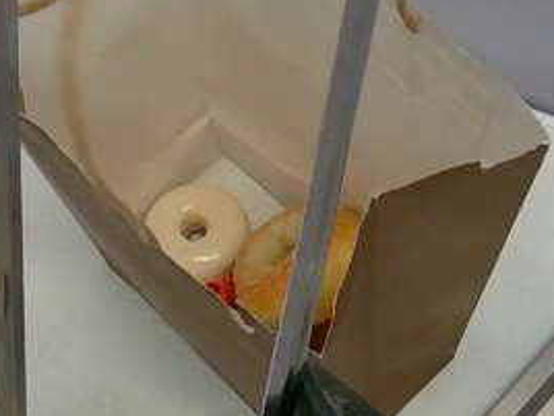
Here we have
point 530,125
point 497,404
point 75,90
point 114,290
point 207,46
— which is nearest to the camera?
point 530,125

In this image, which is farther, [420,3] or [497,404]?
[420,3]

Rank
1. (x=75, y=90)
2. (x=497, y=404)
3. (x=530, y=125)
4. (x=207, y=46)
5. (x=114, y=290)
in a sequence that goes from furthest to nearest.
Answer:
(x=114, y=290), (x=497, y=404), (x=207, y=46), (x=75, y=90), (x=530, y=125)

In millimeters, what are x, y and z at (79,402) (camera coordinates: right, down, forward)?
(-129, 127, 512)

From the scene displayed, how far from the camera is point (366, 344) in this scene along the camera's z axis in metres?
0.33

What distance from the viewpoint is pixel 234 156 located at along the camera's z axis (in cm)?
54.5

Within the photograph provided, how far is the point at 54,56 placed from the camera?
0.39m

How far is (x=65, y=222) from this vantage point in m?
0.57

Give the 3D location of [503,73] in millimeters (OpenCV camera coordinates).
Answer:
(147, -87, 568)

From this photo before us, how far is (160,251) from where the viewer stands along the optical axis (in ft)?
0.83

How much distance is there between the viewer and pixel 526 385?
487 millimetres

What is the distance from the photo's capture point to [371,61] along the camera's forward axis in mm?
306

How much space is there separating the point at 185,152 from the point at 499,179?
29.1 centimetres

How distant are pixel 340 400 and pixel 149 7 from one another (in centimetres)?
32.3

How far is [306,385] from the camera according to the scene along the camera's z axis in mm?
130

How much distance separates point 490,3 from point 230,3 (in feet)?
0.66

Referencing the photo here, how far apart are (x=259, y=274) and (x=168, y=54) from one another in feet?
0.45

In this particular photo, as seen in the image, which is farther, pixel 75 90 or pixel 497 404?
pixel 497 404

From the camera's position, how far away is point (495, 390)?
0.49 meters

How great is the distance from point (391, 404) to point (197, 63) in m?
0.22

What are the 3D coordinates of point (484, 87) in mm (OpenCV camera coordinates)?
(65, -38, 274)

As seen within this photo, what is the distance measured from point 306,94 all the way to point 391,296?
13.2 cm
